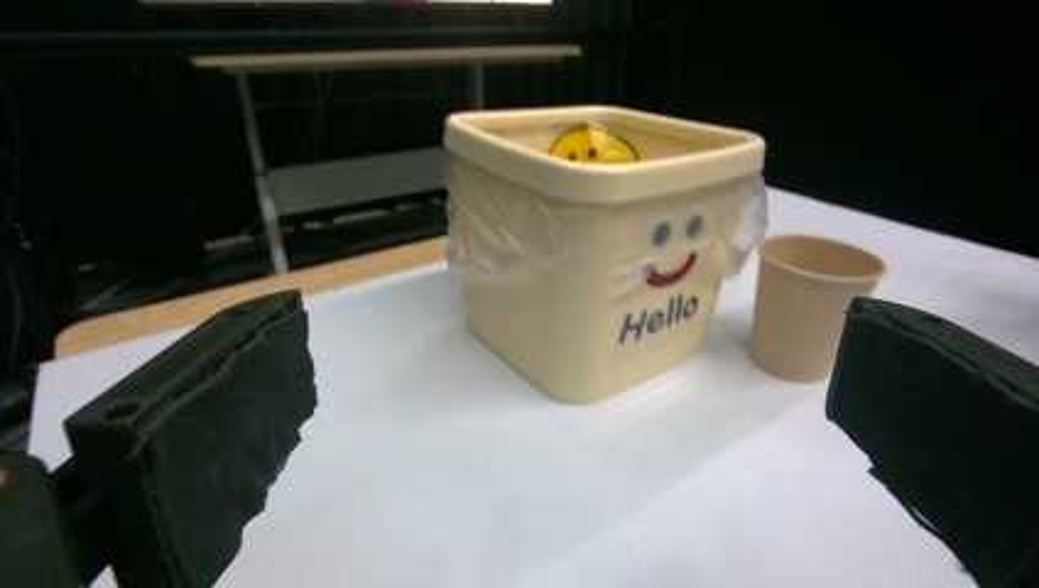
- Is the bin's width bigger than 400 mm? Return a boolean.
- false
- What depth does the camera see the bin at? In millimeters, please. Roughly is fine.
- roughly 276 mm
